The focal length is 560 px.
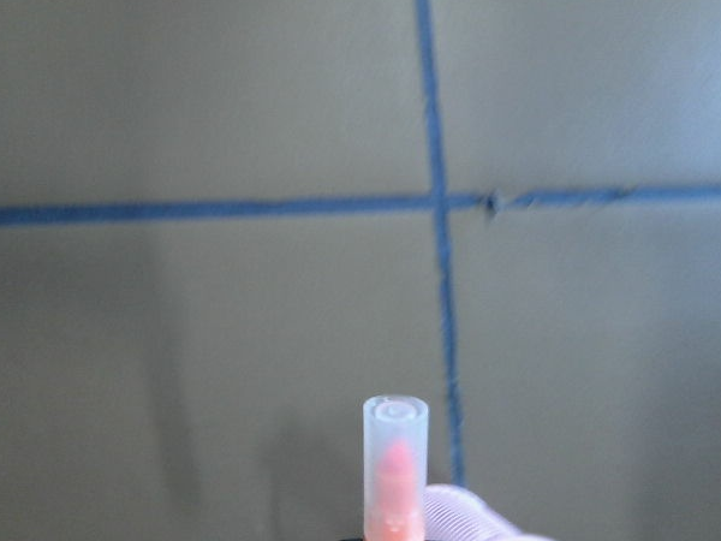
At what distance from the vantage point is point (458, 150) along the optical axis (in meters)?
0.346

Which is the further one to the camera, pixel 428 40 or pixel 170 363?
pixel 428 40

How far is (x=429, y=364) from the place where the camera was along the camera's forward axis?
1.077 ft

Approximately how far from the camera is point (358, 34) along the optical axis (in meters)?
0.339

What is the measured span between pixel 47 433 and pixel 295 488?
5.14 inches

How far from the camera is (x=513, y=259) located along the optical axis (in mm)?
347

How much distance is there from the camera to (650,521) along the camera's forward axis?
348mm

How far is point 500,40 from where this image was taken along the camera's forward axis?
36.0 cm

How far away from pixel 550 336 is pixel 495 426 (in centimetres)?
6.6

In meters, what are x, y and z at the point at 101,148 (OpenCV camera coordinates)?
(-0.140, -0.066, 0.302)

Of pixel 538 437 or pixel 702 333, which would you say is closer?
pixel 538 437

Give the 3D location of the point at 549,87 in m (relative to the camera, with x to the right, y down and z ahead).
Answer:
(0.123, -0.119, 0.365)

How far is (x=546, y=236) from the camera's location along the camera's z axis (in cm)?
35.3

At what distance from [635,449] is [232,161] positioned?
0.302m

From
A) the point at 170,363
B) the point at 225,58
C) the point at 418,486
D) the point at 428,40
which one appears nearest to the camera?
the point at 418,486

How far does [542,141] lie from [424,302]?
0.131m

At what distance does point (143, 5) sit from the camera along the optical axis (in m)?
0.313

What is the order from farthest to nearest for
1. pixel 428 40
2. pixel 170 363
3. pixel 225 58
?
1. pixel 428 40
2. pixel 225 58
3. pixel 170 363

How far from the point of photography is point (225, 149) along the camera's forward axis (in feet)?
1.036

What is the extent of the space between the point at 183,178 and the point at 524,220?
20.6cm

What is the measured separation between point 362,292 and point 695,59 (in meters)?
0.291

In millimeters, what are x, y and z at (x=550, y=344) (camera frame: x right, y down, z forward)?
(118, 46, 346)

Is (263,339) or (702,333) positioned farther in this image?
(702,333)
